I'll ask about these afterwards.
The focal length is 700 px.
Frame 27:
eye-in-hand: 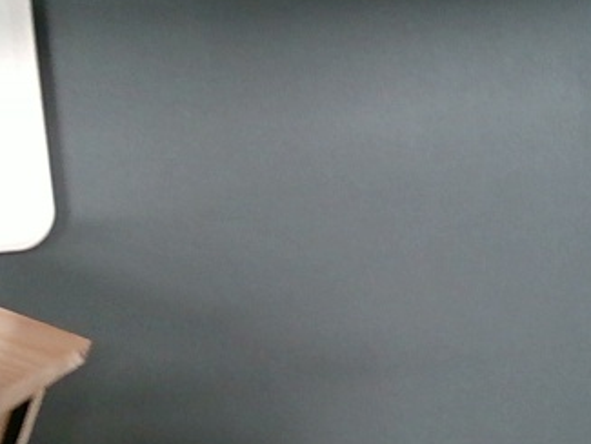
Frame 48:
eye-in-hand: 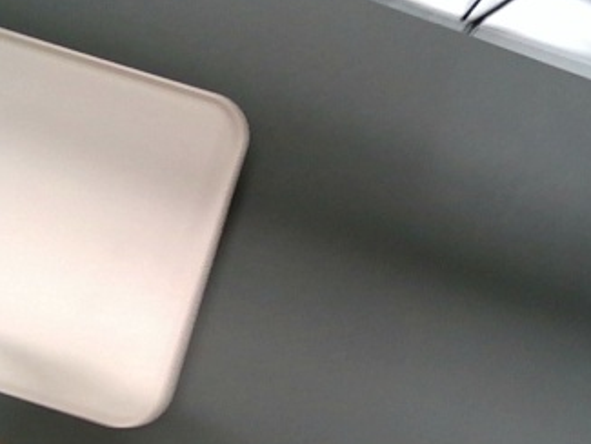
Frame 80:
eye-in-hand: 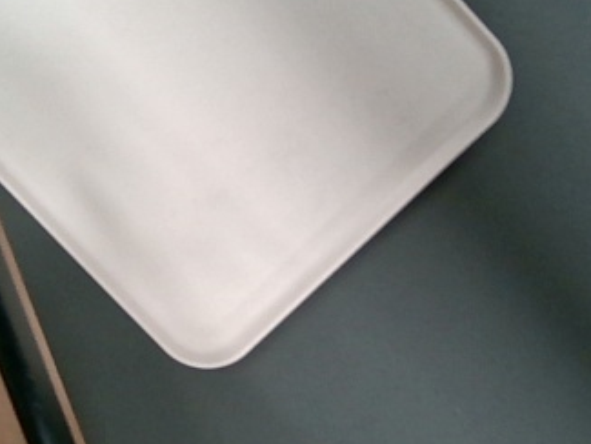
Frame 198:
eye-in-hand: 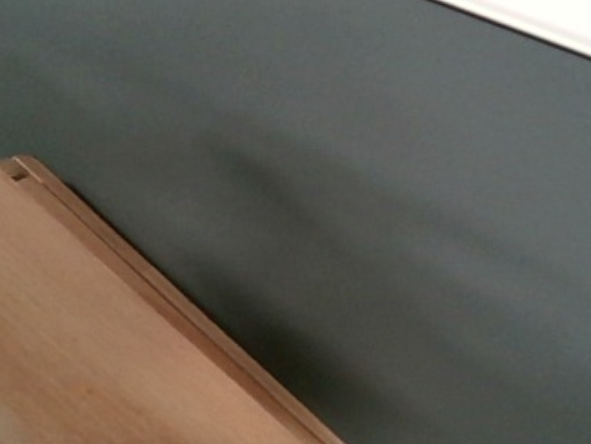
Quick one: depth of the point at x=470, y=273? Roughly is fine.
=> About 363 mm
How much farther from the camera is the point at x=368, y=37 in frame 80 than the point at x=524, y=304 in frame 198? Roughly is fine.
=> 61 mm
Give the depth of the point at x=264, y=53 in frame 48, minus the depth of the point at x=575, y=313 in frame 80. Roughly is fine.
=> 133 mm
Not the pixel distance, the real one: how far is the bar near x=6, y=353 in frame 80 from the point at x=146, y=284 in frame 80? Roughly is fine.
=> About 275 mm
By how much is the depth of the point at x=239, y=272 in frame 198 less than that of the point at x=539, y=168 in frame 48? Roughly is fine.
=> 159 mm
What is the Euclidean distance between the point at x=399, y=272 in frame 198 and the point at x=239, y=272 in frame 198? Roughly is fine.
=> About 94 mm
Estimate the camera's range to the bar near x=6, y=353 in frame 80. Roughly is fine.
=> About 156 mm
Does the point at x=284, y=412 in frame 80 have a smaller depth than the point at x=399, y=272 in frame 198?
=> Nope
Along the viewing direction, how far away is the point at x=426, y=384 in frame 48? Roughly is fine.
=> About 554 mm
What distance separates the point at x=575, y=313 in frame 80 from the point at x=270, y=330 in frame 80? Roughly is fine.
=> About 190 mm
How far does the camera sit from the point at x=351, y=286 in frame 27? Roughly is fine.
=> About 609 mm
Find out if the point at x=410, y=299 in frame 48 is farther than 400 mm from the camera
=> Yep
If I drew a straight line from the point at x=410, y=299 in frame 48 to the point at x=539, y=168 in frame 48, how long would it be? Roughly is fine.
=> About 150 mm
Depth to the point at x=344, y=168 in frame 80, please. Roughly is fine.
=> About 425 mm
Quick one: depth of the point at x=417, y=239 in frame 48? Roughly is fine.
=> About 561 mm
